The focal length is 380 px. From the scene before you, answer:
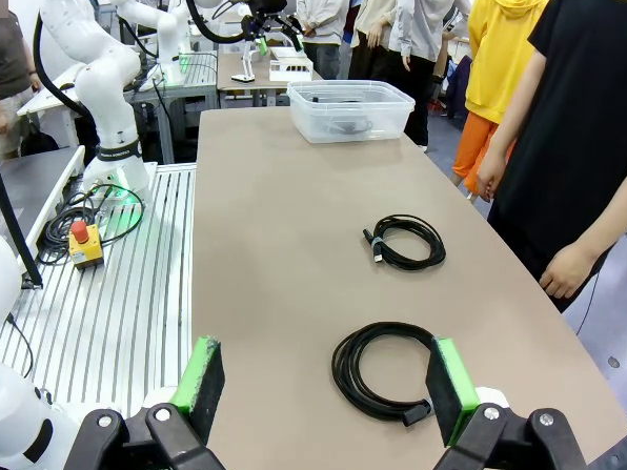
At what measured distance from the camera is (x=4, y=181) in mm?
939

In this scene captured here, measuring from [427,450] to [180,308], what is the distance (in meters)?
0.522

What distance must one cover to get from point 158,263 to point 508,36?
1767 millimetres

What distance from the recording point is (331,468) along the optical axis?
0.362 m

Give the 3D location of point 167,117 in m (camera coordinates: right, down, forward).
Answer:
(-0.820, -0.669, 1.975)

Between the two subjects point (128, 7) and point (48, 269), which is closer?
point (48, 269)

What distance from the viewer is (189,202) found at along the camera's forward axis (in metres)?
0.993

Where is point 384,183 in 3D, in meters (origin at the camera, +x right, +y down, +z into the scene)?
(0.159, -0.116, 0.840)

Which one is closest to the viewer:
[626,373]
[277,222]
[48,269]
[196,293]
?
[196,293]

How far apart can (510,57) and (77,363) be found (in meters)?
2.009

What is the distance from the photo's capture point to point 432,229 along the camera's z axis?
687 mm

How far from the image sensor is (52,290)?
704 mm

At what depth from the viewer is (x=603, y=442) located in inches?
14.34

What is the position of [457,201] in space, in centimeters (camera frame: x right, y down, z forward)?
(32.1, -7.7, 81.0)

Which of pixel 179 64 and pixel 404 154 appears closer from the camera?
pixel 404 154

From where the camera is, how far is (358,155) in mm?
947

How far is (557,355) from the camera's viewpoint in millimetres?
489

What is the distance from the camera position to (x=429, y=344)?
1.631ft

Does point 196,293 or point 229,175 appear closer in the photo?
point 196,293

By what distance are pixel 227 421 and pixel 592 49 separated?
85.8cm

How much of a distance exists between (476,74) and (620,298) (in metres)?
1.662

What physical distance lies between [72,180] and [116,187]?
23.3cm

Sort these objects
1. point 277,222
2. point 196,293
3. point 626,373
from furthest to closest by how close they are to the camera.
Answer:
point 626,373 → point 277,222 → point 196,293
